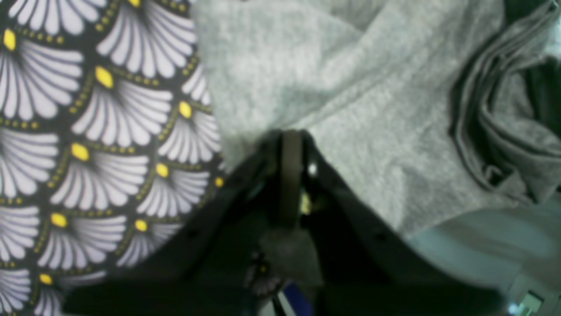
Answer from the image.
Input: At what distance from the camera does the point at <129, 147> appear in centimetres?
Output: 9.4
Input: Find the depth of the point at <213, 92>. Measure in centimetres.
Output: 10.3
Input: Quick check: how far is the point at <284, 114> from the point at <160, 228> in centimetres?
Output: 8.2
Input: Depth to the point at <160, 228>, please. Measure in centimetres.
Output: 11.3
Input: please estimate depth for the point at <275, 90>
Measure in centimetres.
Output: 11.2
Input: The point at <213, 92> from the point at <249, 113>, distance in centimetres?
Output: 1.9
